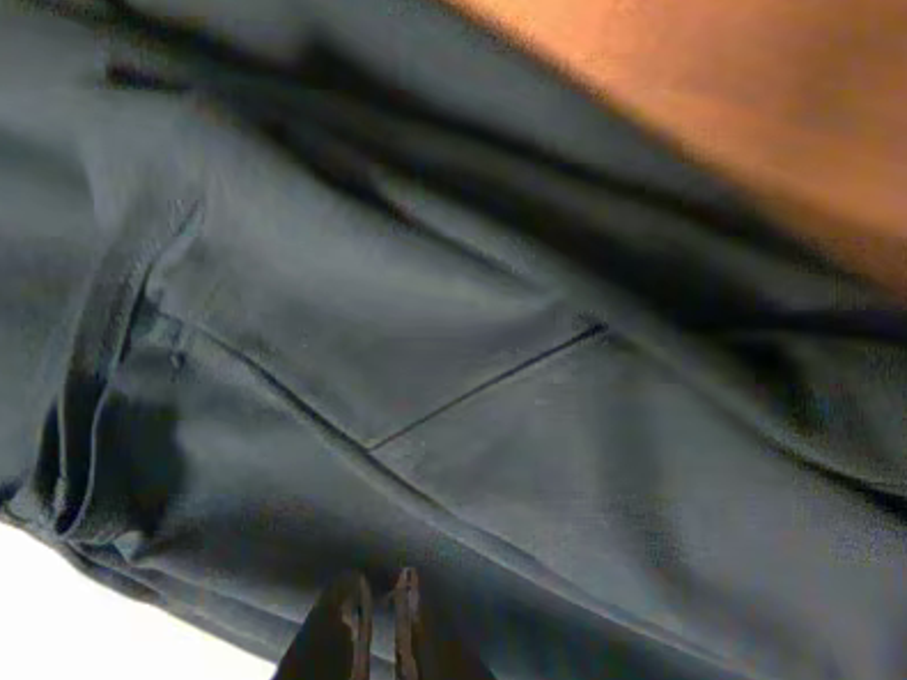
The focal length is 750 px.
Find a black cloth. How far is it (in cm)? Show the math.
Location: (228, 263)
Edge pixels: (211, 630), (526, 59)
Size in the image = sqrt((526 - 211)^2 + (630 - 59)^2) = 652 px
Physical size ≈ 17.1 cm
Distance = focal length * physical size / size in the image = 750 * 17.1 / 652 = 19.7 cm
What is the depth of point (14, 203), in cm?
19.7
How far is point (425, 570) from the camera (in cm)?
19.2
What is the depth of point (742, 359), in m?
0.164
